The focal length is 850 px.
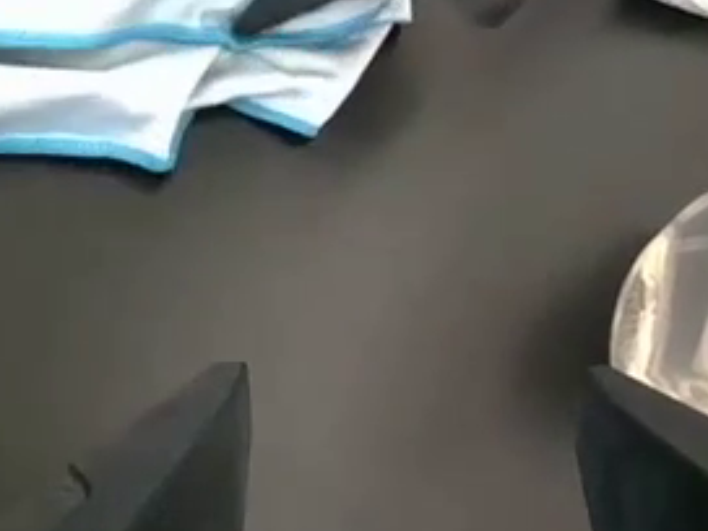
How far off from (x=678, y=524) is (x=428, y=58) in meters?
0.319

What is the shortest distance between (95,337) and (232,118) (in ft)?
0.339

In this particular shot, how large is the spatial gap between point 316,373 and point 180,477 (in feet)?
0.811

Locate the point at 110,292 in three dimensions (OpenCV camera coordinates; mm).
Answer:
(-89, 10, 306)

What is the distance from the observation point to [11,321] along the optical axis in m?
0.293

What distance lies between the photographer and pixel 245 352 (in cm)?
31.5

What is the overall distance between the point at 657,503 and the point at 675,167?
34.9 cm

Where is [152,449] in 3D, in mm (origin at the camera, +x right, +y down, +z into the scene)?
(-19, 17, 80)

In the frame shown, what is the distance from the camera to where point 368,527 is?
31.1cm

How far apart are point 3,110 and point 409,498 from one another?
0.668 feet

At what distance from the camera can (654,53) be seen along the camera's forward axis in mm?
419

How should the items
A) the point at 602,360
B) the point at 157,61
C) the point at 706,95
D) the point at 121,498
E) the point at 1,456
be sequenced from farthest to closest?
1. the point at 706,95
2. the point at 602,360
3. the point at 157,61
4. the point at 1,456
5. the point at 121,498

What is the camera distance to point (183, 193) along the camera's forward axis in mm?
325

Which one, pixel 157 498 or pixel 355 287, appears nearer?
pixel 157 498

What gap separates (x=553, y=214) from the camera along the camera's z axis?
374 mm

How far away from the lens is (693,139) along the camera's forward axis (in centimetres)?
41.1

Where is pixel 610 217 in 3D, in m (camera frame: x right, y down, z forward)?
(0.116, -0.022, 0.383)

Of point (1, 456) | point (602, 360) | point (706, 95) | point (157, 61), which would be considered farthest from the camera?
point (706, 95)

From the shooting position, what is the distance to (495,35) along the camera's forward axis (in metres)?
0.392

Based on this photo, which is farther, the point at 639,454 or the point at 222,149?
the point at 222,149

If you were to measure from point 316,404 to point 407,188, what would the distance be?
99mm

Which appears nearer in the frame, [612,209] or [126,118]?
[126,118]

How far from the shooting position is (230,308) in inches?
12.51
